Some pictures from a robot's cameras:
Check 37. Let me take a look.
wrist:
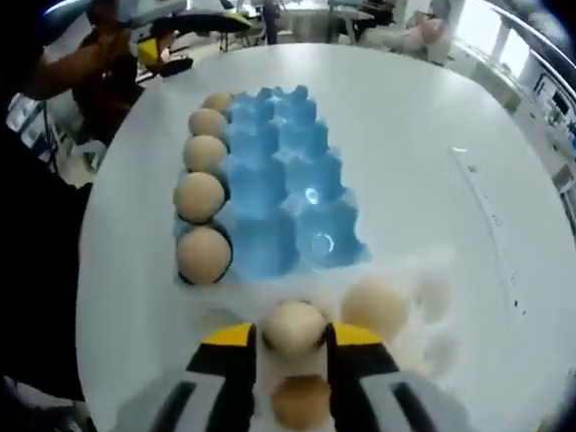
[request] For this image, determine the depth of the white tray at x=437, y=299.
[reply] 12 cm
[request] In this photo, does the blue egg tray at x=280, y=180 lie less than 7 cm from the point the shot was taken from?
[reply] No
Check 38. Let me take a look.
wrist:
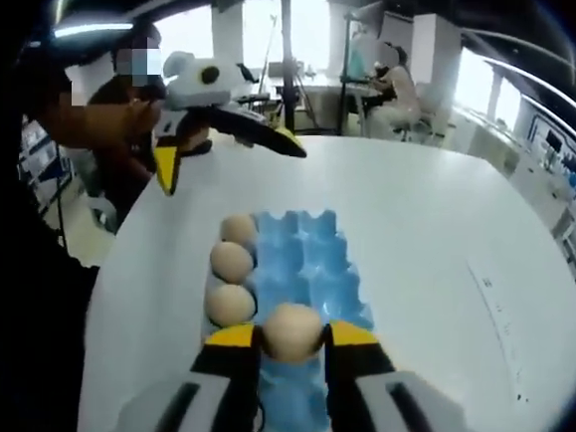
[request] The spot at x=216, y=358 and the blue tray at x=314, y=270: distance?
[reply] 14 cm
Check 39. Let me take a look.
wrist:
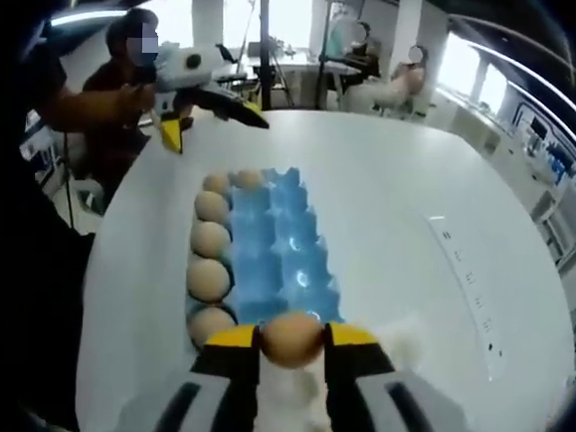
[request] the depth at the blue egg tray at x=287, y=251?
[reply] 21 cm
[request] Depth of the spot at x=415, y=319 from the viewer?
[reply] 19 cm
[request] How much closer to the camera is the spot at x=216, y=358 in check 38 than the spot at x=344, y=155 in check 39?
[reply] 34 cm
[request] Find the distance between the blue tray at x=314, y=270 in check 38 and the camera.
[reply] 19 cm
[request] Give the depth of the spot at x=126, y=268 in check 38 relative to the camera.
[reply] 23 cm
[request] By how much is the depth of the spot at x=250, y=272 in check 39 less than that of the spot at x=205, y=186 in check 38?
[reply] 17 cm
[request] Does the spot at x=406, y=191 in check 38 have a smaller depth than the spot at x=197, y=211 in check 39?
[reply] No
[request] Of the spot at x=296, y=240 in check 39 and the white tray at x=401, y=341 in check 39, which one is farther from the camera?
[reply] The spot at x=296, y=240 in check 39
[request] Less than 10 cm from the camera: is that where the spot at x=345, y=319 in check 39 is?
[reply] No
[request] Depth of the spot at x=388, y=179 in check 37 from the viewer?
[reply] 20 cm
